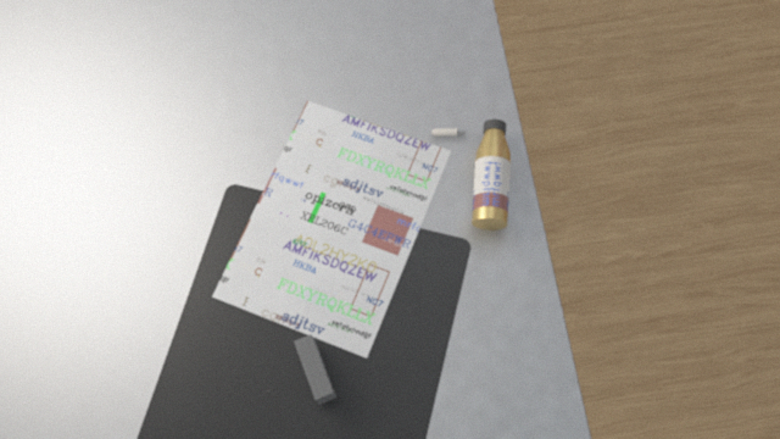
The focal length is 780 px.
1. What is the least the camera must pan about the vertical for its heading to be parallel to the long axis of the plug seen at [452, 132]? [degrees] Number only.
87
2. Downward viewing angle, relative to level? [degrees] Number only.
70
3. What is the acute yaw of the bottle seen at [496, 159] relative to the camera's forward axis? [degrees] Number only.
9
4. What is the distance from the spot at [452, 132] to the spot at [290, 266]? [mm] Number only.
278
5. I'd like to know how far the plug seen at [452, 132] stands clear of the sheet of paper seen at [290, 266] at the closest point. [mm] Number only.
12
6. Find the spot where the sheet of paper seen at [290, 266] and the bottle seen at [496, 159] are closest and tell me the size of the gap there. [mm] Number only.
38
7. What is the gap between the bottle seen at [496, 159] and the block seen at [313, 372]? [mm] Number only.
243
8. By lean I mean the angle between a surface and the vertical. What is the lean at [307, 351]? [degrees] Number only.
90
